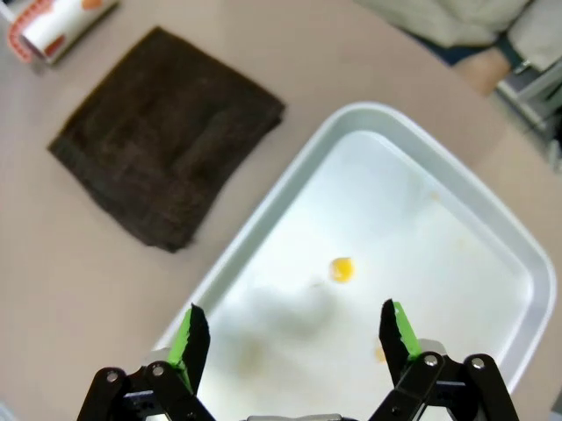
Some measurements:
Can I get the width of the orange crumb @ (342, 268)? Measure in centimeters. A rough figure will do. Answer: 2
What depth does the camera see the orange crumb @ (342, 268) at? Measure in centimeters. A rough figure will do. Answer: 25
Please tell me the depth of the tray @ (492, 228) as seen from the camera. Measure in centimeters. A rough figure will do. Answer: 27
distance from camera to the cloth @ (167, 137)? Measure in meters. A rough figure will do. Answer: 0.25
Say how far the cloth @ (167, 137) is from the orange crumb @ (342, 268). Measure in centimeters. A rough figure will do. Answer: 18
